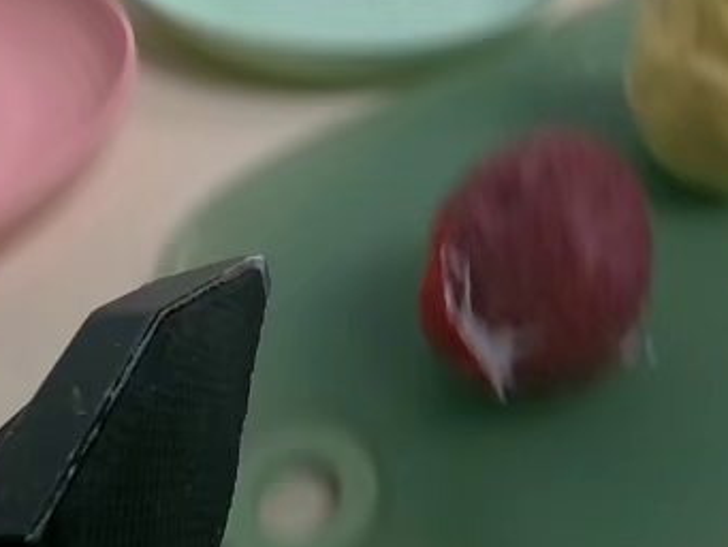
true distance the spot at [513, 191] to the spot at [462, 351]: 4 cm.
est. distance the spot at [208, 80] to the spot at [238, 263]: 22 cm.
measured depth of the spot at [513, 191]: 18 cm.
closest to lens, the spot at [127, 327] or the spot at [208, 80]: The spot at [127, 327].
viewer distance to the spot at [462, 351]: 18 cm.
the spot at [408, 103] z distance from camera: 29 cm.
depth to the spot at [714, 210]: 24 cm.
